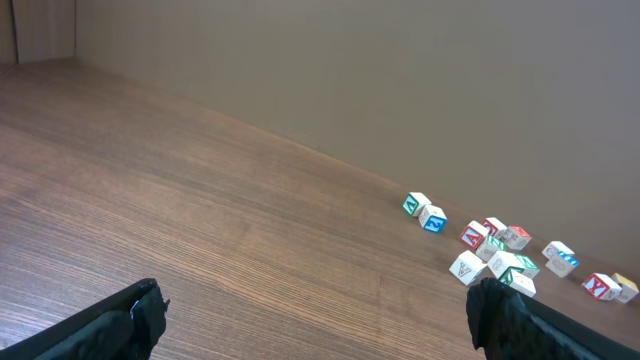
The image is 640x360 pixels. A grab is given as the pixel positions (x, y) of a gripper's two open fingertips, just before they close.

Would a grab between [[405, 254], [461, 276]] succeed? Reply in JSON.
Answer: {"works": false, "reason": "finger_hits_object"}

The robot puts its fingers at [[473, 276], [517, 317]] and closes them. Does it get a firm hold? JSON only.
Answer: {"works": false, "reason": "finger_hits_object"}

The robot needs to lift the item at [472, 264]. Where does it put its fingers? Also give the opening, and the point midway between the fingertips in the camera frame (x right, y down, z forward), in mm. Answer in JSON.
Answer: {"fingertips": [[437, 261], [491, 282]], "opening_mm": 80, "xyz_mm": [196, 124, 439]}

